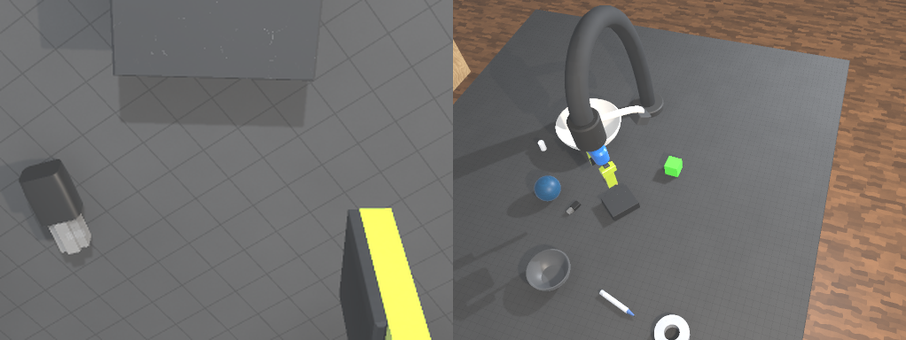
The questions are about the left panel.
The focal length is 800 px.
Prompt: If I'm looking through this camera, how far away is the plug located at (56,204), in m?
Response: ~0.298m

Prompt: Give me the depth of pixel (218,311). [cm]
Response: ~34.4cm

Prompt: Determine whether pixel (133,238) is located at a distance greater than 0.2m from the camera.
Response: Yep

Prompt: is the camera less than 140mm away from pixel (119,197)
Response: Nope

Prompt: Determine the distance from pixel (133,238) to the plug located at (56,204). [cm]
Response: ~3.8cm

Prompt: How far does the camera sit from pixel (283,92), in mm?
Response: ~284mm

